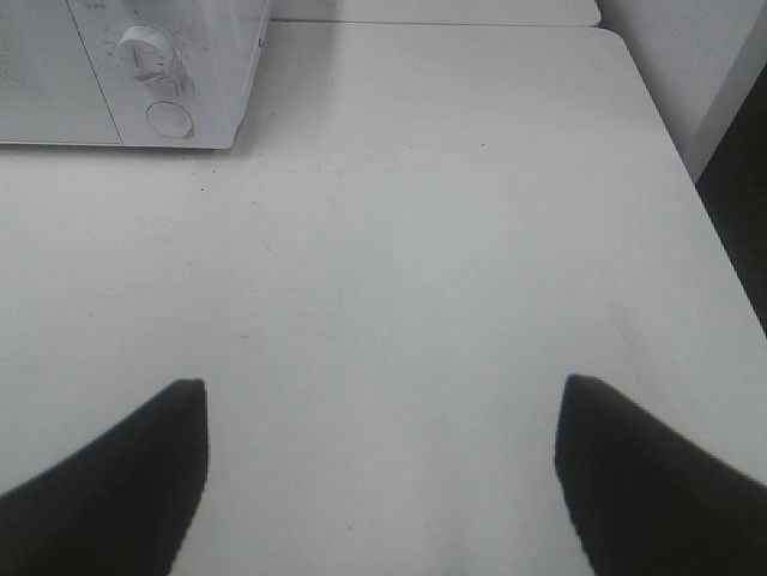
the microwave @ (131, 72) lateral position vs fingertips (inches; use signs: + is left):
+6.9
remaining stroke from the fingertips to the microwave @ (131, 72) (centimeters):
36.4
